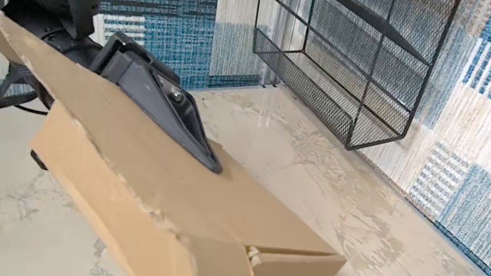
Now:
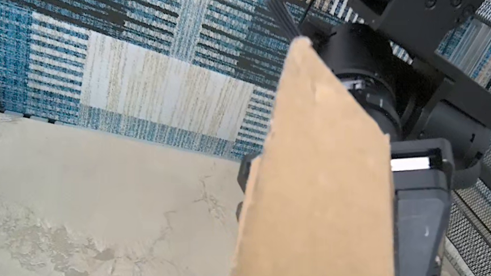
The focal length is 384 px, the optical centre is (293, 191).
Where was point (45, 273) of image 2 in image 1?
out of view
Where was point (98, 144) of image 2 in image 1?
out of view
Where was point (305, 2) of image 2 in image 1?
out of view
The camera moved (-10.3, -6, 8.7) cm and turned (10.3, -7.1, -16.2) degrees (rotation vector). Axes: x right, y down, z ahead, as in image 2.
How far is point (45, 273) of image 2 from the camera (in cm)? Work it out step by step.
In image 1: out of view, so can't triangulate
Estimated depth ≈ 34.7 cm
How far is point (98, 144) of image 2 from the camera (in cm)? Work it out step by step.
In image 1: out of view, so can't triangulate
Estimated depth ≈ 51.9 cm
